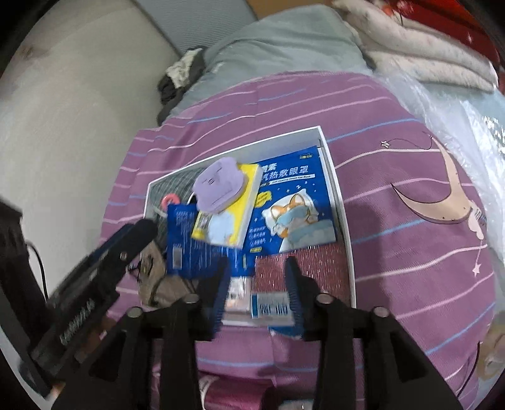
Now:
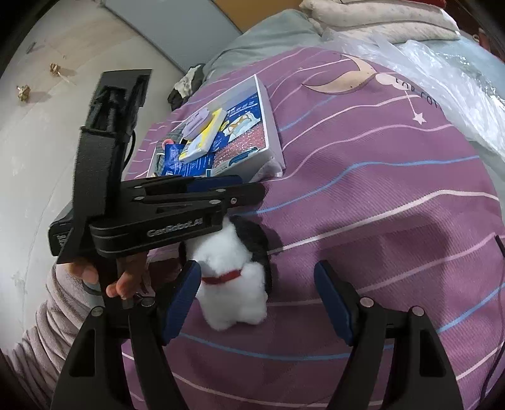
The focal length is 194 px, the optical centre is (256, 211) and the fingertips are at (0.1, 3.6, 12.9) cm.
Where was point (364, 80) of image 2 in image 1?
[459, 218]
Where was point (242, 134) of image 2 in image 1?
[305, 249]
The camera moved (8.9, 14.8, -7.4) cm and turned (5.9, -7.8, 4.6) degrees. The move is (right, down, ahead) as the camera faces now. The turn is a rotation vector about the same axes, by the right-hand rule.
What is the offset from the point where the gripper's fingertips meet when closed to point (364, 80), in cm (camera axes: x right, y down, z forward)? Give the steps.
In image 1: (459, 218)
Lens distortion: too large to triangulate
Estimated depth ≈ 15.9 cm
Right of the camera ≈ 12.3 cm
Down from the camera ≈ -15.0 cm
From the fingertips = (right, down, depth) − fingertips = (12.3, -15.0, 15.9) − (0.1, 3.6, 12.9) = (12.2, -18.6, 3.0) cm
Between the fingers? no
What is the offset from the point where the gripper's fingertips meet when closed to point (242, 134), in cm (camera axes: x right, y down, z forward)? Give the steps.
In image 1: (305, 249)
Lens distortion: small
With the camera's turn undone = (305, 249) rotated by (-5.9, 7.8, -4.6) degrees = (340, 267)
Parallax in y = 267 − 134 = 133 px
Pixels from centre = 267 − 211 = 56 px
Depth = (focal length × move down − pixels from centre × move ahead) / parallax = (194 × 14.8 − 56 × (-7.4)) / 133 = (2871.2 − (-414.4)) / 133 = 3285.6 / 133 = 24.7 cm
Right of the camera ≈ -1.9 cm
Down from the camera ≈ -10.5 cm
From the fingertips = (right, down, depth) − fingertips = (-1.9, -10.5, 24.7) − (0.1, 3.6, 12.9) = (-2.0, -14.1, 11.8) cm
Between the fingers? no
